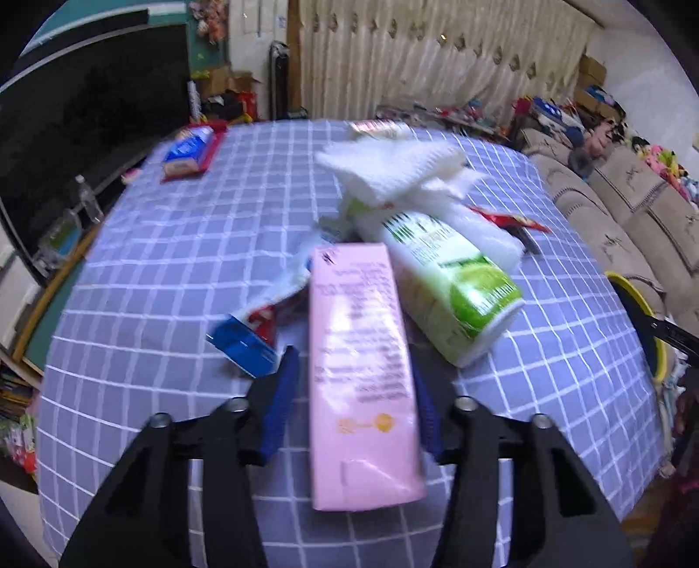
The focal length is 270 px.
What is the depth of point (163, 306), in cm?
16.0
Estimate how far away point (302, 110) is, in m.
2.19
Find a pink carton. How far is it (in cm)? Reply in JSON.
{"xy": [365, 444], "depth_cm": 8.1}
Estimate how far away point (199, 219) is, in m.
0.22
